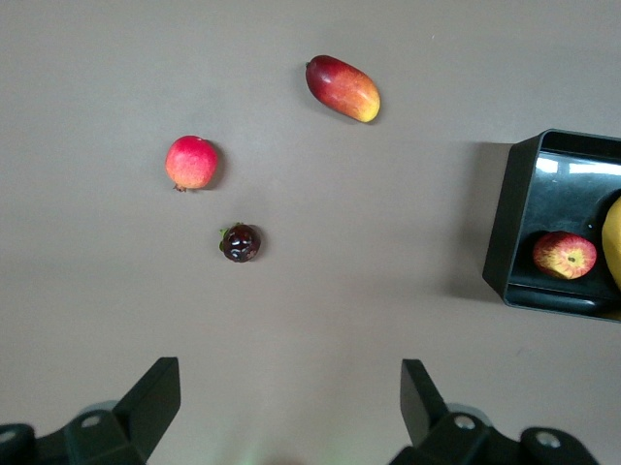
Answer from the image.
what correction lines the end effector up with the larger pinkish-red fruit at [190, 165]? horizontal and vertical
(Unit: cm) Digits only. Count right and down as positive.
Answer:
(-16.9, -13.2)
What's the approach-axis offset to the larger pinkish-red fruit at [190, 165] from the fingertips, in cm? Digits only.
Answer:
39.3
